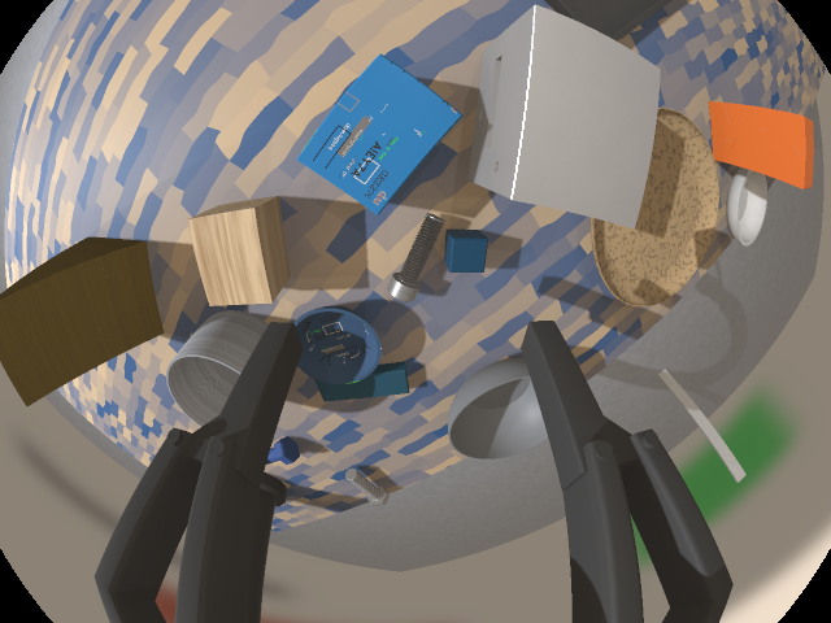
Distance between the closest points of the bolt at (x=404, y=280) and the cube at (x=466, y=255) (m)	0.004 m
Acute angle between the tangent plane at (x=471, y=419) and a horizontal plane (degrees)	47 degrees
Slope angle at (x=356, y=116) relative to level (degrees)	0 degrees
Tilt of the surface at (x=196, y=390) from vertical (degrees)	1 degree
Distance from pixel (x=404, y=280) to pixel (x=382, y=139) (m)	0.084 m
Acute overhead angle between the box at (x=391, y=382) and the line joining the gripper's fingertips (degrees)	5 degrees
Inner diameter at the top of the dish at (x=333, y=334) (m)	0.058 m
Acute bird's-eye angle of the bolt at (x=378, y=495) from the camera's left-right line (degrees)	70 degrees
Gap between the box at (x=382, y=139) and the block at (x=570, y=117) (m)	0.015 m
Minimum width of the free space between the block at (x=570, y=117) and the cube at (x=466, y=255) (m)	0.029 m
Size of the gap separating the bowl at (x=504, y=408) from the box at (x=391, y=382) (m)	0.034 m
